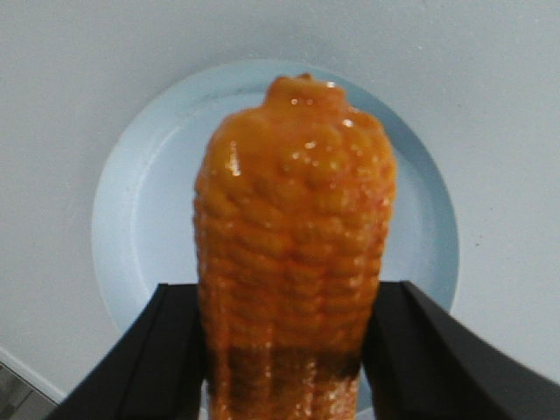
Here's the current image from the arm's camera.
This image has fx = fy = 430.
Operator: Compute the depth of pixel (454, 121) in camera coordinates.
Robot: 216 mm.
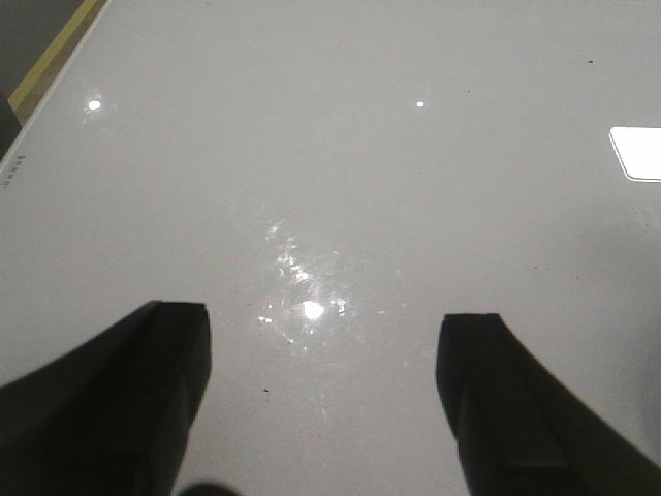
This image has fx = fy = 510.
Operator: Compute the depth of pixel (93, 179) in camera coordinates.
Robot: 490 mm.
